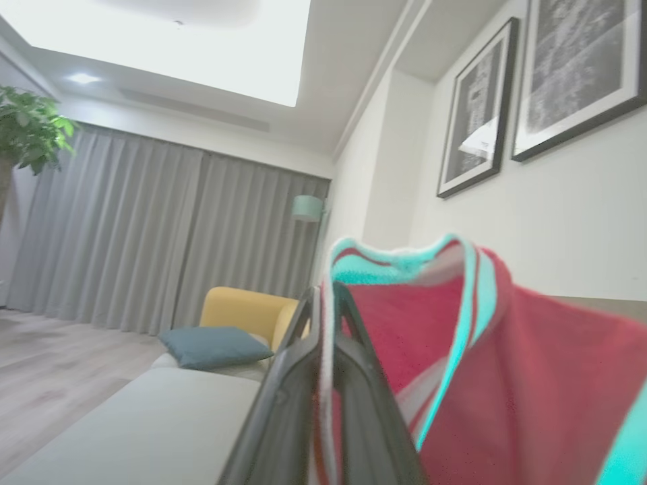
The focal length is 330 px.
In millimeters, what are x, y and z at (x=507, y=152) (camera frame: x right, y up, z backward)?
(653, 318, -1197)

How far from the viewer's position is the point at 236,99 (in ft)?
10.467

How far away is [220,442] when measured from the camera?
85.6cm

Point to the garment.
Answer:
(497, 377)

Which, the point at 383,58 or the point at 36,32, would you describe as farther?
the point at 36,32

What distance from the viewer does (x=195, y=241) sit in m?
3.603

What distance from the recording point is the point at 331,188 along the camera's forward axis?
375.6 centimetres

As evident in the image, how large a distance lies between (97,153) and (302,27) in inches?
104.45

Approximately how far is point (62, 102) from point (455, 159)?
3.995 meters

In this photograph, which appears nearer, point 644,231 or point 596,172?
point 644,231

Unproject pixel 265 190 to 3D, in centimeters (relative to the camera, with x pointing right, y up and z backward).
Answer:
(-65.2, 57.7, -380.8)

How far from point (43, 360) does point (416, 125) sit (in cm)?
281.8

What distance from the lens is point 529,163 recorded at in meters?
1.069

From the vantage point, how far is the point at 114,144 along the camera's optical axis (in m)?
3.567

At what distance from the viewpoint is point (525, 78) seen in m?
1.135

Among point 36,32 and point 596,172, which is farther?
point 36,32

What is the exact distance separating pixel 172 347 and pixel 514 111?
5.740 feet

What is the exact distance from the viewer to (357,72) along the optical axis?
2491mm
